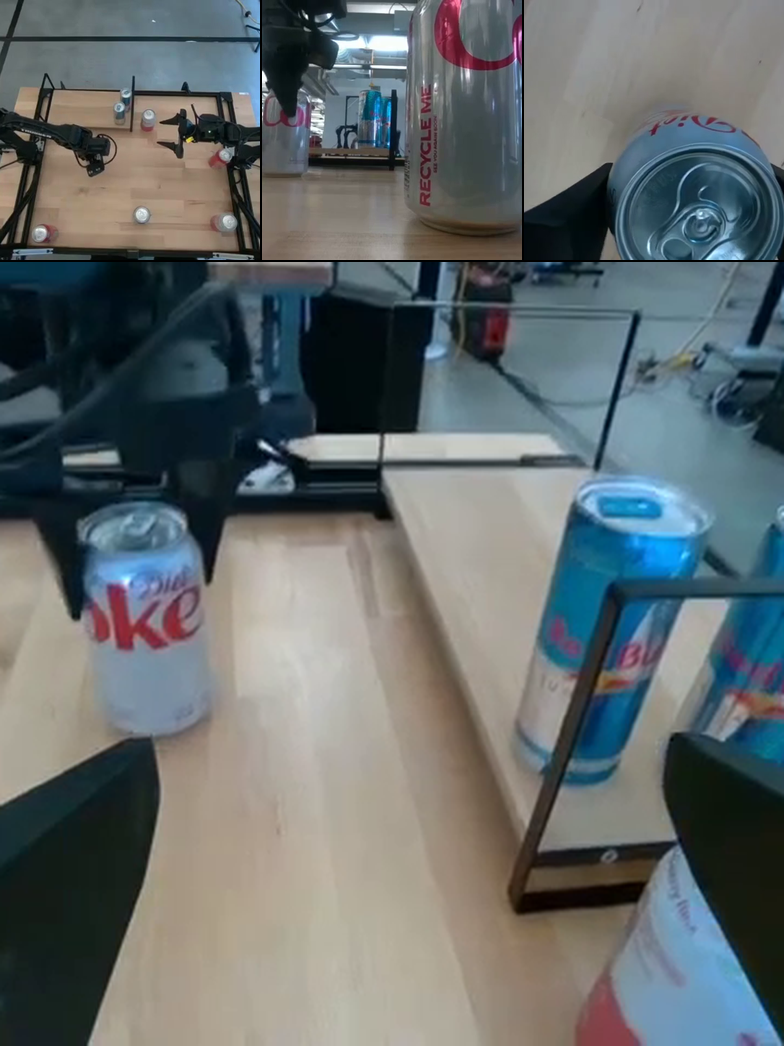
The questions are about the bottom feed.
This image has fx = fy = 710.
To be in line with the silver Diet Coke can at pixel [146, 619], the fingertips should slide 4.3 inches to the left.
Measured at the fingertips, my distance to the raised plank at pixel [463, 609] is 13.9 inches.
